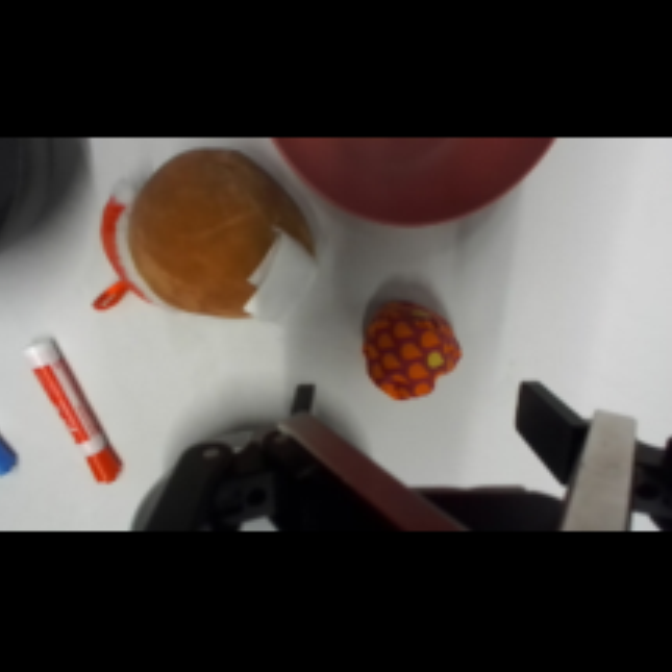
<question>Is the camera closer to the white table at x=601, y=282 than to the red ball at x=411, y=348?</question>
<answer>No</answer>
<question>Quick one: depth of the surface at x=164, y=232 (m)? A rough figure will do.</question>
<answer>Approx. 0.19 meters</answer>
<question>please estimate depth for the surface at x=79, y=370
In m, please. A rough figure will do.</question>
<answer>Approx. 0.29 meters</answer>
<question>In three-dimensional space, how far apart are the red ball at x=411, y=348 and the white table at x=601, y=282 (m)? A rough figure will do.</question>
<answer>Approx. 0.16 meters</answer>
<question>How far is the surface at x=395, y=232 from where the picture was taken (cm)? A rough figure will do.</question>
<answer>Approx. 26 centimeters</answer>
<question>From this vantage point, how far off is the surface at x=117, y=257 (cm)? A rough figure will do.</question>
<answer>Approx. 23 centimeters</answer>
